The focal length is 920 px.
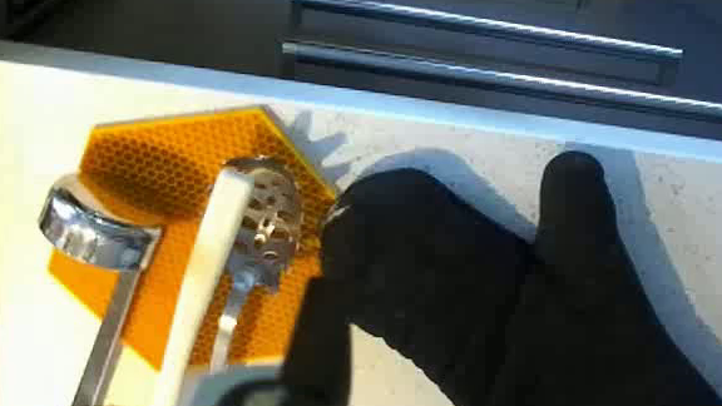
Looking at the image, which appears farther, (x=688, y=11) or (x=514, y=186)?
(x=688, y=11)

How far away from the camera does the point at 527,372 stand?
56.6 cm

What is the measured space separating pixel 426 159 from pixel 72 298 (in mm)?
236

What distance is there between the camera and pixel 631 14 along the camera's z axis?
1046mm

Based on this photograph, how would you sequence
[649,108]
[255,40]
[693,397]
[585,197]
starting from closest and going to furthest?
[585,197] < [693,397] < [649,108] < [255,40]

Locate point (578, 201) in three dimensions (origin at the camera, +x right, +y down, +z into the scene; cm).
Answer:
(12.6, -0.1, 52.6)

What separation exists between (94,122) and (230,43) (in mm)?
169

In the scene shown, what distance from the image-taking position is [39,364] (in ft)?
1.969

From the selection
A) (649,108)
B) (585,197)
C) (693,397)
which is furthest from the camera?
(649,108)

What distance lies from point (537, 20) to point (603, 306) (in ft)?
1.430

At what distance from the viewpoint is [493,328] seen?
55.1cm

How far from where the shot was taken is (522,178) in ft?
1.817

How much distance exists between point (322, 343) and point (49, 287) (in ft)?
1.582

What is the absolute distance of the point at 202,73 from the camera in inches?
21.63

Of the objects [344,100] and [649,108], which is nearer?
[344,100]

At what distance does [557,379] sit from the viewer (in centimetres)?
57.0

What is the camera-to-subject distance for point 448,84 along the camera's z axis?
1.987ft

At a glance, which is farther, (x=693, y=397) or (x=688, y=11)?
(x=688, y=11)

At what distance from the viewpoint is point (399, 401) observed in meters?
0.622

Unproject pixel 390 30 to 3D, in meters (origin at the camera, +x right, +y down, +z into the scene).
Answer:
(0.024, -0.137, 0.734)

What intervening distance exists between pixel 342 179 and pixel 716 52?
568 mm

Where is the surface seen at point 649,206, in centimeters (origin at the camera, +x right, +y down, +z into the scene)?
(18.2, 0.2, 56.7)

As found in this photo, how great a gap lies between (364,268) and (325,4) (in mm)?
292
